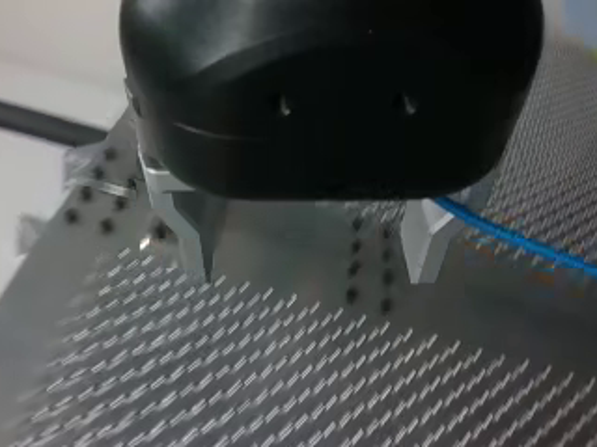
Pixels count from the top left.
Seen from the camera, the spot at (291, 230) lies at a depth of 20.4 inches.
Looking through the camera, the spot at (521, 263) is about 22.6 inches away.
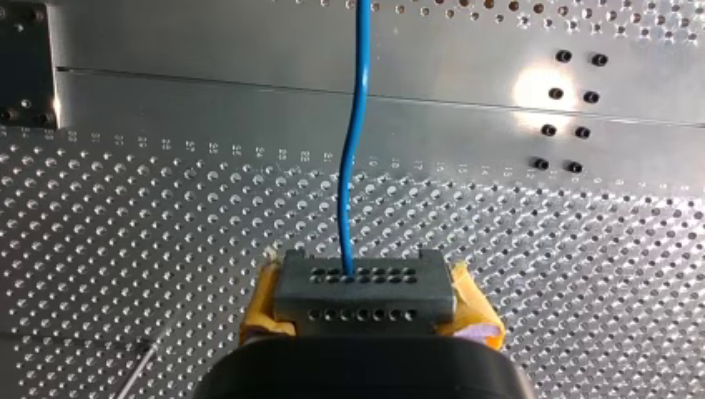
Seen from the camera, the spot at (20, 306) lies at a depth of 18.9 inches.
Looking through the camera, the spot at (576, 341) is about 19.6 inches away.
